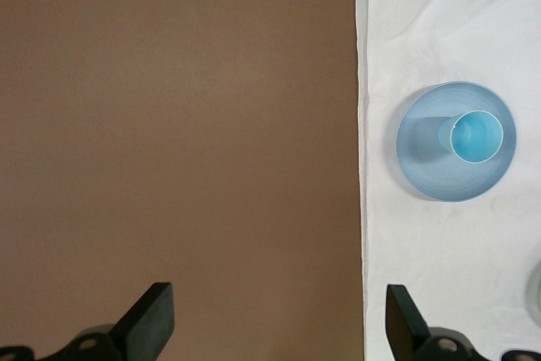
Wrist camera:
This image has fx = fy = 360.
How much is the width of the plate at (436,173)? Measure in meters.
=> About 0.193m, judging by the image.
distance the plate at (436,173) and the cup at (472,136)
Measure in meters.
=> About 0.082m apart.
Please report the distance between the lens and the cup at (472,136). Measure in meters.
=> 0.576m, roughly.
